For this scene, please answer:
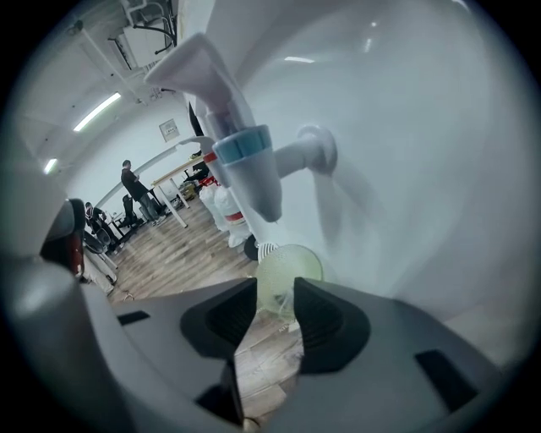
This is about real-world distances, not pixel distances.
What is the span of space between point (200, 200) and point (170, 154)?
229.2 cm

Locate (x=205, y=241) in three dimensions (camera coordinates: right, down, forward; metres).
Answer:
(-0.740, 0.288, 1.236)

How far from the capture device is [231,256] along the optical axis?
0.968 meters

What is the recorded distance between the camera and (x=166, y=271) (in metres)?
0.989

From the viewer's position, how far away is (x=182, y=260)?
108.3 cm

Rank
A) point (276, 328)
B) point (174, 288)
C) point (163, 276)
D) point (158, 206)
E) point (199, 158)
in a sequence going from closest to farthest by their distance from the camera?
point (276, 328), point (174, 288), point (163, 276), point (199, 158), point (158, 206)

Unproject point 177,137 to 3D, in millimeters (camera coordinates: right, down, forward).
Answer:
(-2942, -2325, 2925)

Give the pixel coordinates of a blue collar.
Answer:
(244,146)

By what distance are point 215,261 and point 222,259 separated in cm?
6.4

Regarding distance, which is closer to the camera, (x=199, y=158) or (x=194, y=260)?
(x=194, y=260)

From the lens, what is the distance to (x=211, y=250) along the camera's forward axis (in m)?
1.089

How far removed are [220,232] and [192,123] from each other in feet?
3.470

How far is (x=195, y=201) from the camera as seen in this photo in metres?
2.523

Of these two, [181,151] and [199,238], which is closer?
[199,238]

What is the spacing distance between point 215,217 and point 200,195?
0.865 ft

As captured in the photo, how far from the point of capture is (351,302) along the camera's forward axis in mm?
60

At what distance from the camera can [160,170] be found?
2.939 m

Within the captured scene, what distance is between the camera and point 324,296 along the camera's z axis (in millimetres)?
70
